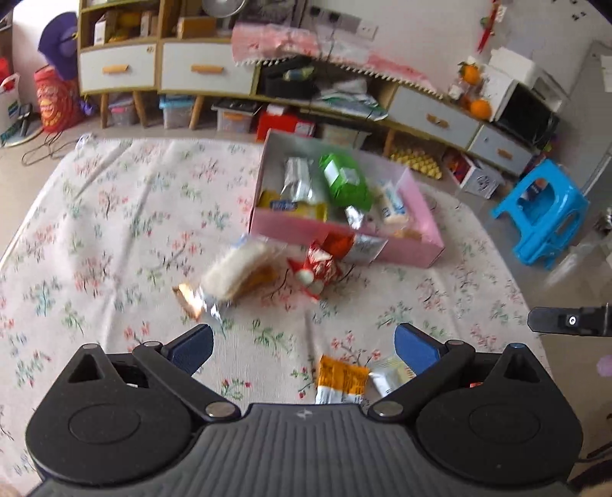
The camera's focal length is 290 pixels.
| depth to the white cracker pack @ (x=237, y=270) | 0.257 m |
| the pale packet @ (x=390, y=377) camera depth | 0.244 m |
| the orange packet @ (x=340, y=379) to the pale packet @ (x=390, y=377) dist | 0.050 m |
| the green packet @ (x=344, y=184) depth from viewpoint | 0.368 m |
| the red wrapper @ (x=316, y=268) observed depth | 0.283 m |
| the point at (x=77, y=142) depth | 0.837 m |
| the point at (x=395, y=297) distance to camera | 0.326 m |
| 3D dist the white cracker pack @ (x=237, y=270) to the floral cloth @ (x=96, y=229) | 0.193 m |
